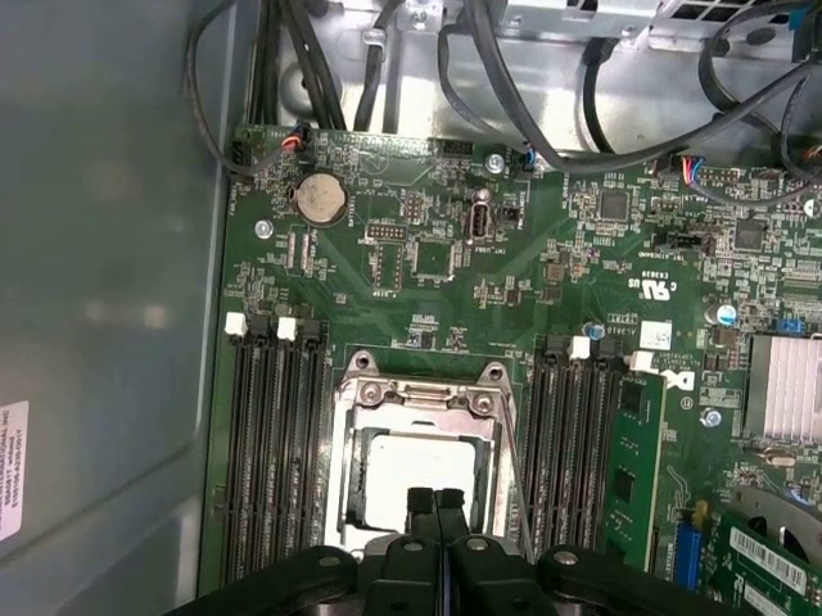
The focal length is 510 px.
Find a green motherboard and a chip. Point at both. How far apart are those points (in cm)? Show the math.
Green motherboard: pixel (427, 259), depth ~ 21.4 cm
Chip: pixel (614, 202), depth ~ 21.3 cm
Difference across the image ~ 8.3 cm
Depth difference = 21.4 - 21.3 = 0.1 cm
Total distance = sqrt(difference across the image**2 + depth difference**2) = sqrt(8.3**2 + 0.1**2) = 8.3 cm
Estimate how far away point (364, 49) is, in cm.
23.0
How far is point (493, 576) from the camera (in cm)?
9.7
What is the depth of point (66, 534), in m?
0.13
